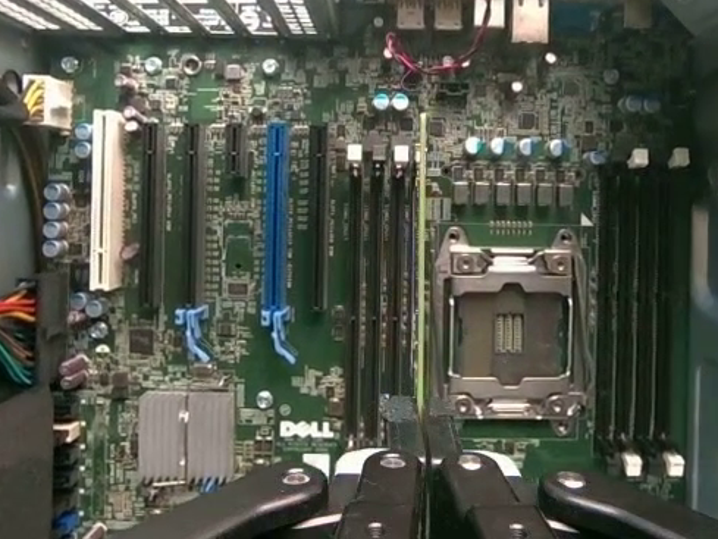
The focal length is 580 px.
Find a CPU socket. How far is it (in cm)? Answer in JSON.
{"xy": [505, 334], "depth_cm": 28.7}
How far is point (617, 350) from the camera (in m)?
0.29
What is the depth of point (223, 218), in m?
0.29
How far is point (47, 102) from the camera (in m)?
0.27
